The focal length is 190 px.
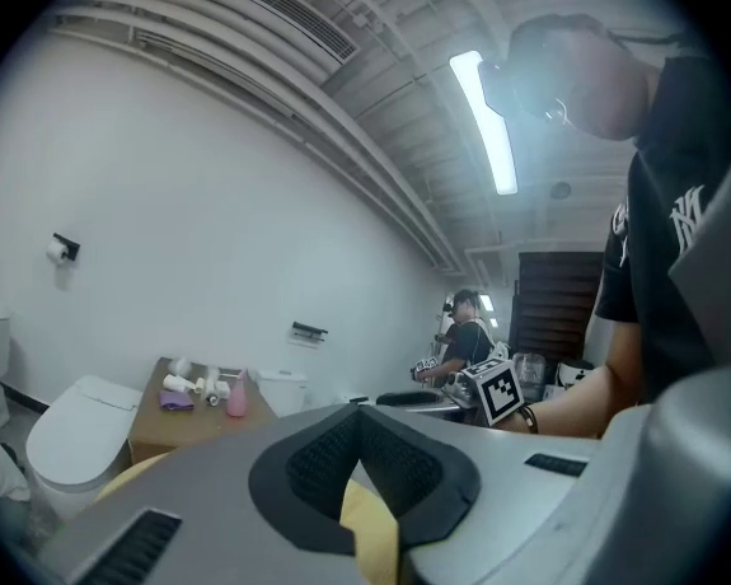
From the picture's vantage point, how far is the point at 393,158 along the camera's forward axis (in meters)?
1.654

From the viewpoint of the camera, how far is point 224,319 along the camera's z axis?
3.321ft

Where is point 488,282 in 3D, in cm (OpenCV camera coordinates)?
(219.4, -19.3, 310.5)

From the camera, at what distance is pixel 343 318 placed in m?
1.711

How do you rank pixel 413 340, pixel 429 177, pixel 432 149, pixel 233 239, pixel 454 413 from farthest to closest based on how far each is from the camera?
pixel 413 340
pixel 429 177
pixel 432 149
pixel 233 239
pixel 454 413

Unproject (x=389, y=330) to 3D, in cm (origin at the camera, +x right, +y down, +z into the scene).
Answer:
(28.7, 44.2, 222.0)

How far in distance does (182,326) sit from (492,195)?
108.44 inches

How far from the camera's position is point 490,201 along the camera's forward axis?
1.585 meters

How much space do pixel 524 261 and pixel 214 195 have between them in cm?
342.6

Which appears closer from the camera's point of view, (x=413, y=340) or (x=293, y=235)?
(x=293, y=235)

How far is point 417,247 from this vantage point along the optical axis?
262.1cm

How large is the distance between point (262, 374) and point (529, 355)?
11.144 feet

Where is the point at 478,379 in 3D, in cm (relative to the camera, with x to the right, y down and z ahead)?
(14.1, 10.6, 20.4)

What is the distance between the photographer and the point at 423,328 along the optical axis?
2.859 metres

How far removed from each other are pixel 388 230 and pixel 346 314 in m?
1.086

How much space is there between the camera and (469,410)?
20.3 centimetres

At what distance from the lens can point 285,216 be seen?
1287mm

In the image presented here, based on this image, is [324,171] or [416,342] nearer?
[324,171]

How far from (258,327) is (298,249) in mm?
629

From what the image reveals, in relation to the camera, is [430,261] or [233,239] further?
[430,261]

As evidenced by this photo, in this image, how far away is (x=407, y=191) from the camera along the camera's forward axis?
1593mm

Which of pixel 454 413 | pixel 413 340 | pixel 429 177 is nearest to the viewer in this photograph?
pixel 454 413

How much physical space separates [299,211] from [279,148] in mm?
536
